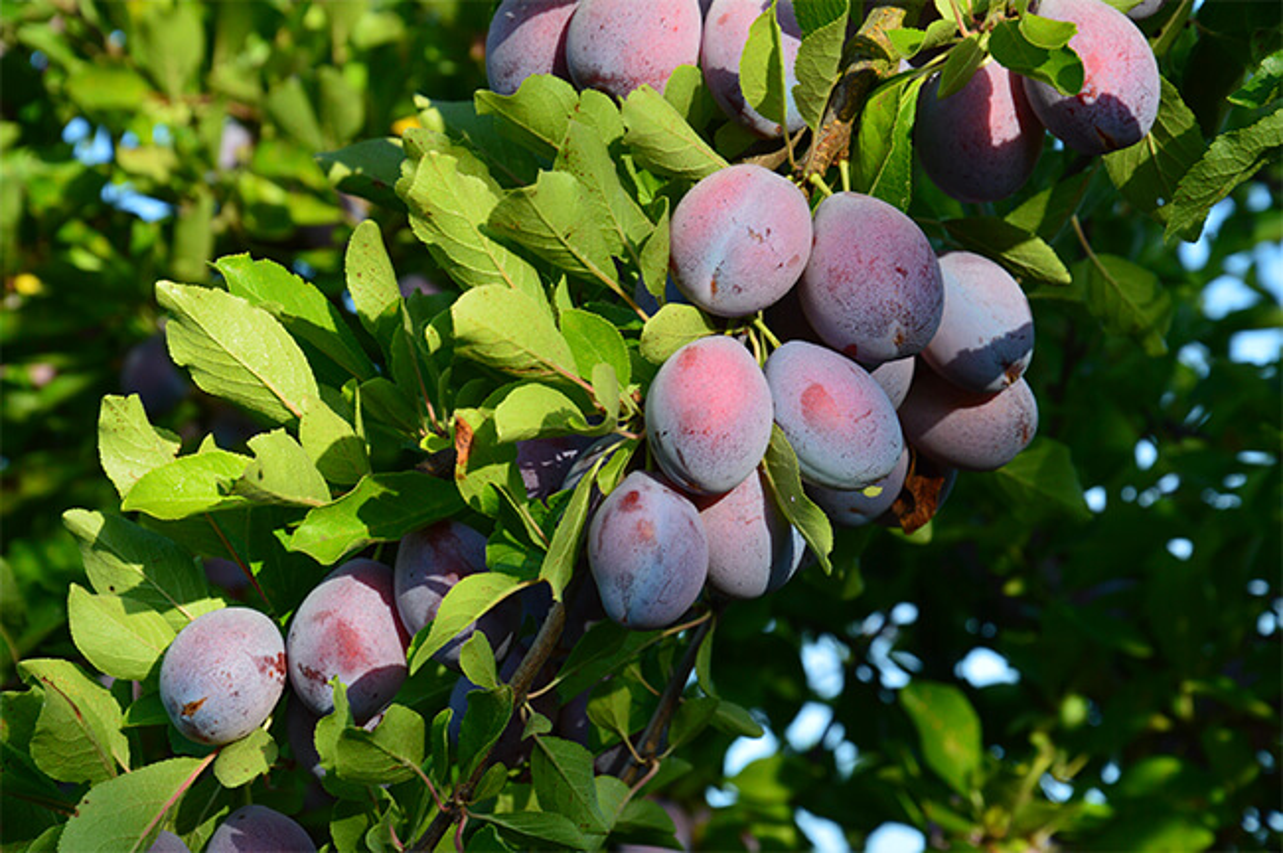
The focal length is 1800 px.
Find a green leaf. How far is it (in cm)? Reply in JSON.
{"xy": [374, 514], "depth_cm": 50.2}
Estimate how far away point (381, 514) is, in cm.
50.3
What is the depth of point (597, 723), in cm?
56.7
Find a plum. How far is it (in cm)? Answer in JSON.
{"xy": [871, 281], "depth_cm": 48.8}
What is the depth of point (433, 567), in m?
0.506
